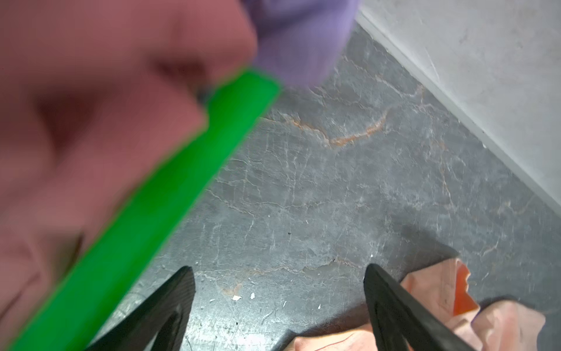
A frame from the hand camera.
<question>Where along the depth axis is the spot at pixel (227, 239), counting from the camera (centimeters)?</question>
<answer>16.3 centimeters.</answer>
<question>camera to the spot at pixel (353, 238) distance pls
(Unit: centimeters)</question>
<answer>I'd estimate 20.6 centimeters.</answer>
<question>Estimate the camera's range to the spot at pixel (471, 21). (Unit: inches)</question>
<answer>Its depth is about 7.6 inches.</answer>
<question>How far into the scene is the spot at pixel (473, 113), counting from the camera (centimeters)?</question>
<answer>That's 26.6 centimeters.</answer>
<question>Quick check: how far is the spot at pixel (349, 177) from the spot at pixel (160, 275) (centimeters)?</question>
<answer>Looks like 18.3 centimeters.</answer>
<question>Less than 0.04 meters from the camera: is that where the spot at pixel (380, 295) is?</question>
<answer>no</answer>
